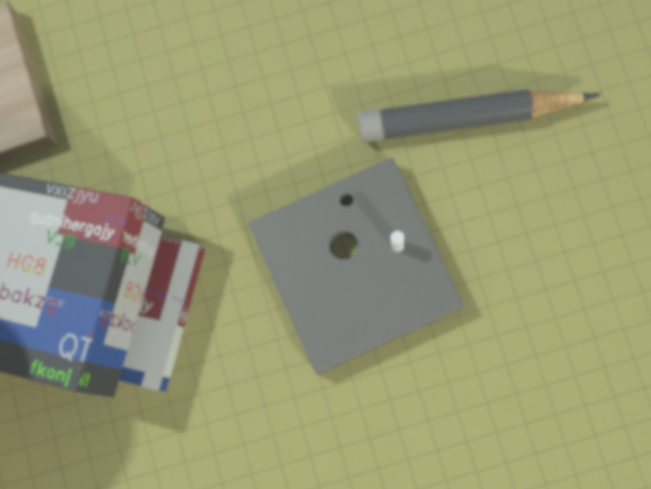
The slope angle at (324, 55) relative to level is 0°.
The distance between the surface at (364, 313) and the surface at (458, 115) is 8 cm.
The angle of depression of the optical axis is 76°.
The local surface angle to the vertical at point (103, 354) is 10°.
